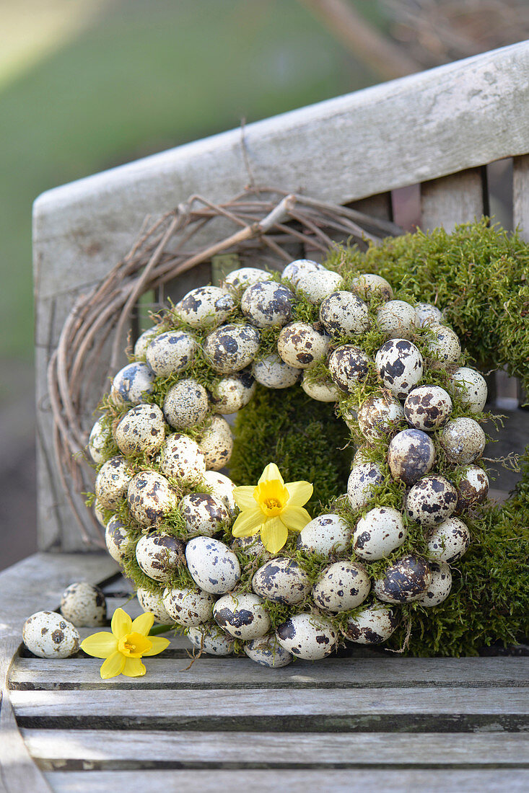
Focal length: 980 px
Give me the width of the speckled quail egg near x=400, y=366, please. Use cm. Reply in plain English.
Looks like 2.5 cm.
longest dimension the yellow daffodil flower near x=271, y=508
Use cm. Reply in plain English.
Somewhere around 4.7 cm.
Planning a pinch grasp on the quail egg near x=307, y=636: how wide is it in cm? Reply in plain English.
I'd put it at 2.4 cm.
